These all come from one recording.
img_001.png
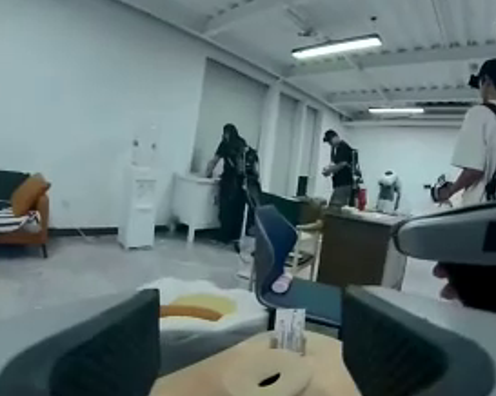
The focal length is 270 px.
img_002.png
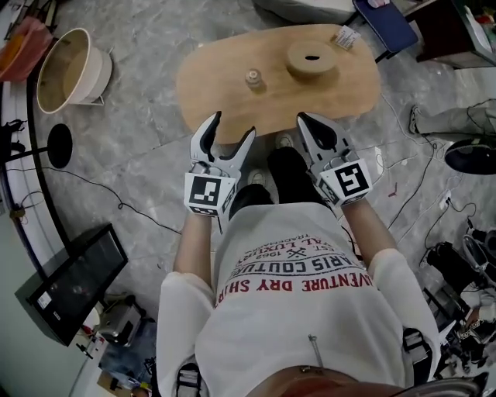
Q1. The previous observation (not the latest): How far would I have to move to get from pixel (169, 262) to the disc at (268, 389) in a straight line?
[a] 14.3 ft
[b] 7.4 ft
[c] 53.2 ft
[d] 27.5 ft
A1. b

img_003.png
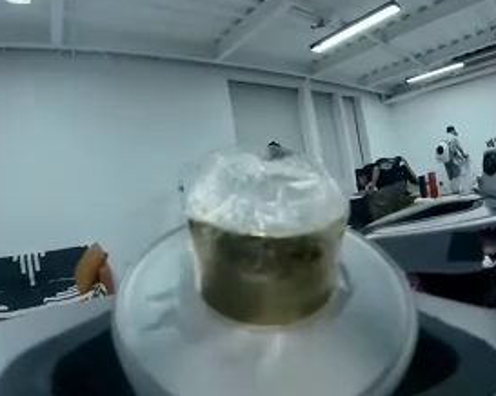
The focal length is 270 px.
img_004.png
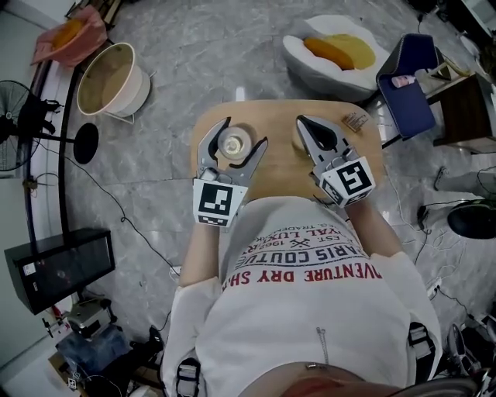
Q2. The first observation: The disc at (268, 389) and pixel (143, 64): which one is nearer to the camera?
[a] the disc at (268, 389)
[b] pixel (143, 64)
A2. a

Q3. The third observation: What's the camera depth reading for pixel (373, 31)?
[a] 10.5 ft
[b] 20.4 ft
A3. a

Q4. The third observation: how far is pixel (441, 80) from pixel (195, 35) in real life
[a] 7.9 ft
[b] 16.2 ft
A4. b

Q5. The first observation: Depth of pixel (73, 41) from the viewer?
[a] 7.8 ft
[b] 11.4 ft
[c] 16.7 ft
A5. a

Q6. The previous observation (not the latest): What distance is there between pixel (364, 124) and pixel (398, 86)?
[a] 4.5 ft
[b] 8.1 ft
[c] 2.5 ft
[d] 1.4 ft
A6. a

